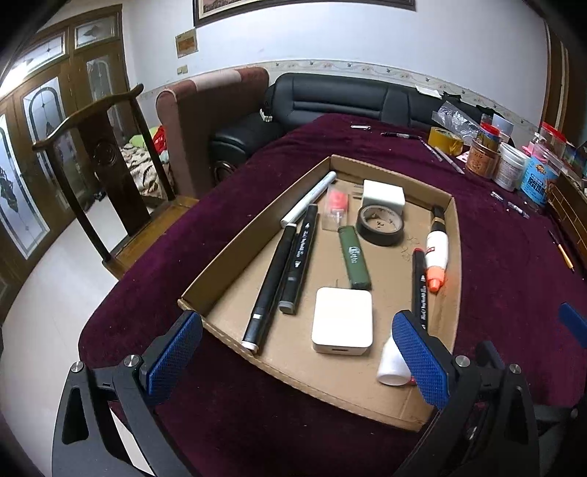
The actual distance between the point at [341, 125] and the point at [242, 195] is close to 41.8 centimeters.
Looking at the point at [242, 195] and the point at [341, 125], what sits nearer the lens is the point at [242, 195].
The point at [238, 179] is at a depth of 33.8 centimeters.
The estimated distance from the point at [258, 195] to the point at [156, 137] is 178.3 centimeters.
